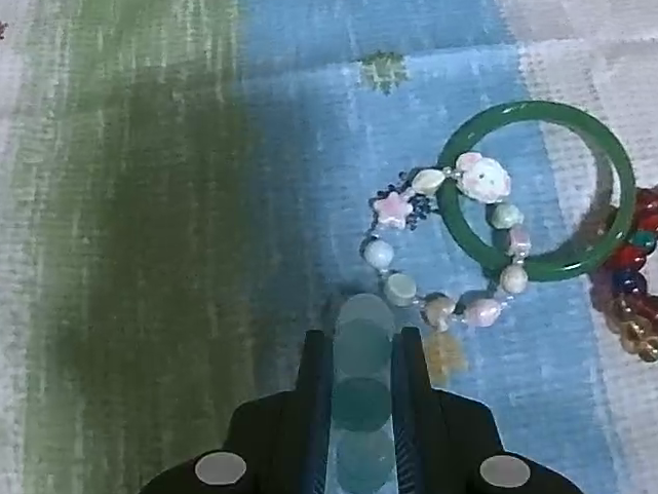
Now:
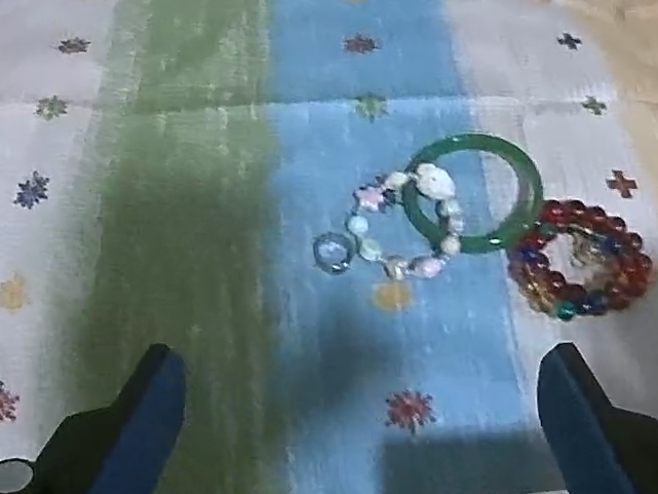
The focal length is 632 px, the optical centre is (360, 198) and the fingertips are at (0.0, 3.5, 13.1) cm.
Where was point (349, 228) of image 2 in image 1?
[367, 259]
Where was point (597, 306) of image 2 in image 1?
out of view
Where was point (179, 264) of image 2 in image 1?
[137, 339]
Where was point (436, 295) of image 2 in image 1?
[497, 349]
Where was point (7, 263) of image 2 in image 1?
out of view
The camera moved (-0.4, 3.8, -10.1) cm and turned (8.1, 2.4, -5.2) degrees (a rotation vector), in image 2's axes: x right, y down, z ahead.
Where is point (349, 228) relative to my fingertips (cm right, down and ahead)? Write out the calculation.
Match in image 1: (367, 259)
Lens distortion: small
Corrected for the turn = (367, 259) rotated by (-8.1, -2.4, 5.2) degrees = (331, 350)
Disparity in y = 350 - 228 = 122 px
Pixels from centre = 350 - 198 = 152 px
Depth = (focal length × move down - pixels from centre × move ahead) / disparity = (632 × 3.8 - 152 × (-10.1)) / 122 = (2401.6 - (-1535.2)) / 122 = 3936.8 / 122 = 32.3 cm
Right of the camera = (x - centre x) × depth / focal length = (349 - 360) × 32.3 / 632 = -0.6 cm
Down from the camera = (y - centre y) × depth / focal length = (228 - 198) × 32.3 / 632 = 1.5 cm
From the fingertips = (right, down, depth) - fingertips = (-0.6, 1.5, 32.3) - (0.0, 3.5, 13.1) = (-0.6, -2.0, 19.2) cm
Is that point where the fingertips would close? no
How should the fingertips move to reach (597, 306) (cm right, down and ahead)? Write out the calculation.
Match in image 1: out of view, so can't triangulate
Estimated depth ≈ 30.3 cm
Right of the camera ≈ 12.1 cm
Down from the camera ≈ 5.5 cm
From the fingertips = (right, down, depth) - fingertips = (12.1, 5.5, 30.3) - (0.0, 3.5, 13.1) = (12.1, 2.0, 17.2) cm
Is that point where the fingertips would close? no
